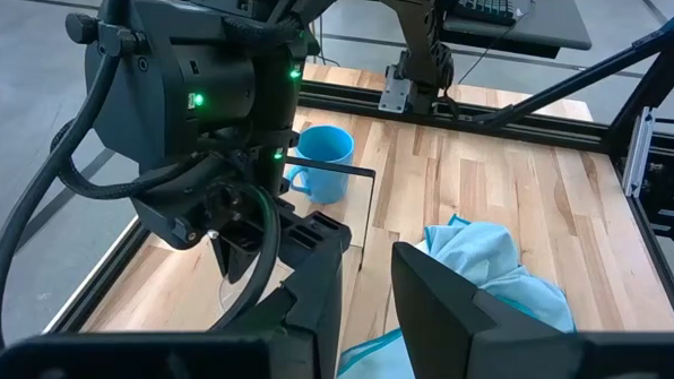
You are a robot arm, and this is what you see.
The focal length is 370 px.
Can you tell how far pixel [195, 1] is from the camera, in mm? The camera is 209 mm from pixel [195, 1].
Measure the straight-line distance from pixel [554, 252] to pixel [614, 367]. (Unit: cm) My estimate is 58 cm.
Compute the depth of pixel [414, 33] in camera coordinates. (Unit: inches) It's roughly 20 in from the lens.
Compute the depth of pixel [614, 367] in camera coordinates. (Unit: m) About 0.04 m.
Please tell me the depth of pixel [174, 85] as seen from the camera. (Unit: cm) It's about 16 cm away.
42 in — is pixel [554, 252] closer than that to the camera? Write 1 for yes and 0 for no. 1
